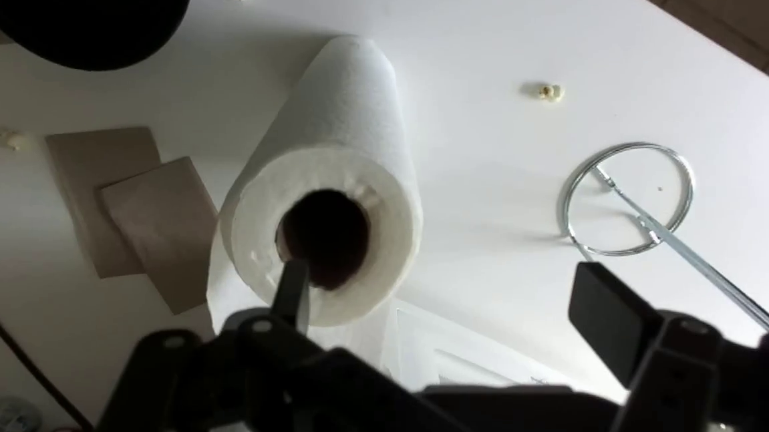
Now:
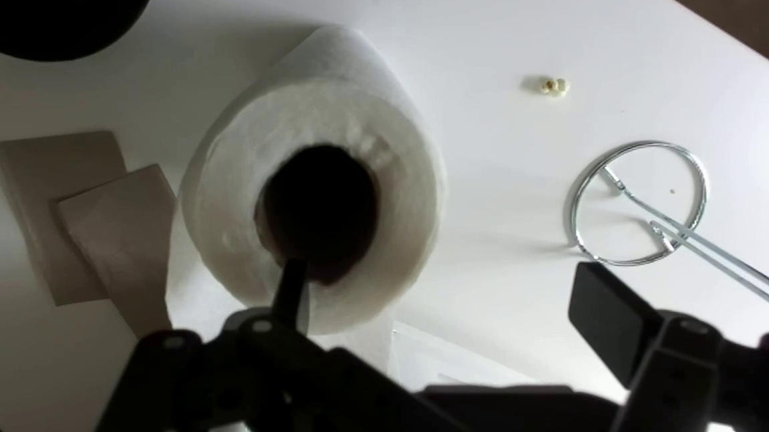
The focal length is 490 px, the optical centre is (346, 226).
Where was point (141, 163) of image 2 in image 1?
[174, 155]
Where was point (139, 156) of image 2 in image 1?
[172, 149]
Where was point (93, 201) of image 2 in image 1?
[132, 189]
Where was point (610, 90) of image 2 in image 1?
[603, 96]
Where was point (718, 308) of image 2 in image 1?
[700, 296]
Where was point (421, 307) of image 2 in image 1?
[424, 288]
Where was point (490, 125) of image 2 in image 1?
[490, 126]
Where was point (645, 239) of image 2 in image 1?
[633, 232]
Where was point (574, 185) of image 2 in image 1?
[568, 181]
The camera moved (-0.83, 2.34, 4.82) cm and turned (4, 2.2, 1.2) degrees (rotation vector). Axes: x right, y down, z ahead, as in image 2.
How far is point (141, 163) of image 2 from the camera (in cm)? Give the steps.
Match in image 1: (174, 155)
Lens distortion: small
Corrected for the turn = (174, 155) rotated by (-4, -2.2, -1.2) degrees = (153, 193)
Parallax in y = 193 - 163 = 30 px
Pixels from centre = 193 - 226 = -33 px
Depth = (focal length · move down - pixels from centre · move ahead) / parallax = (490 · 2.34 - (-33) · 4.82) / 30 = (1146.6 - (-159.06)) / 30 = 1305.66 / 30 = 43.5 cm
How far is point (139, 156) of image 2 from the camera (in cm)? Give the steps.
Match in image 1: (172, 149)
Lens distortion: small
Corrected for the turn = (172, 149) rotated by (-4, -2.2, -1.2) degrees = (151, 187)
Parallax in y = 187 - 156 = 31 px
Pixels from centre = 187 - 226 = -39 px
Depth = (focal length · move down - pixels from centre · move ahead) / parallax = (490 · 2.34 - (-39) · 4.82) / 31 = (1146.6 - (-187.98)) / 31 = 1334.58 / 31 = 43.1 cm
